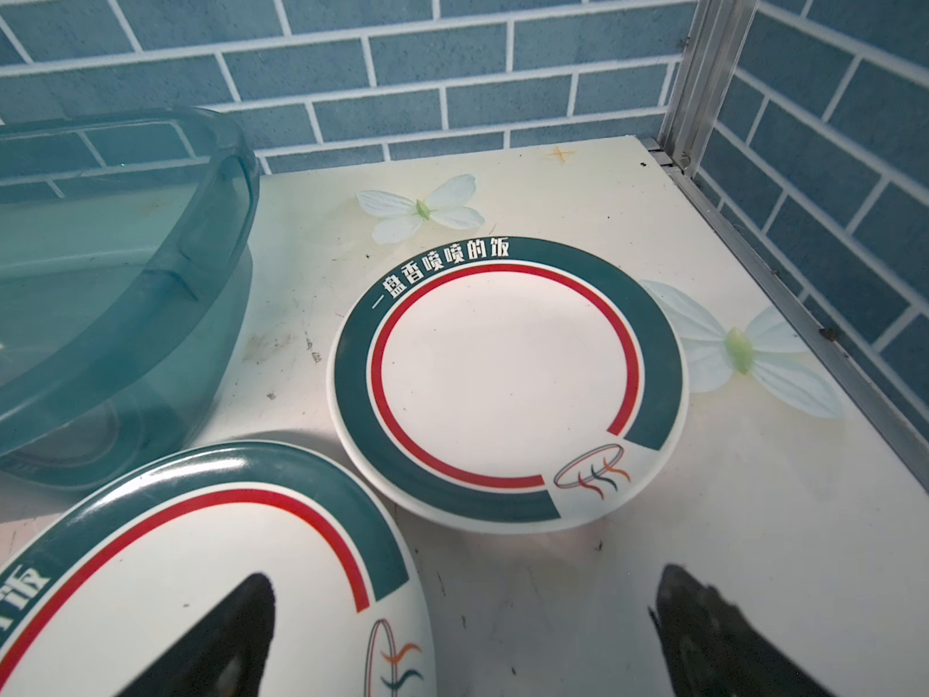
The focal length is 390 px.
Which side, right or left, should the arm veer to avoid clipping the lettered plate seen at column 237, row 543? right
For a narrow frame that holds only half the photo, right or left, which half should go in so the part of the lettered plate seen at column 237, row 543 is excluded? right
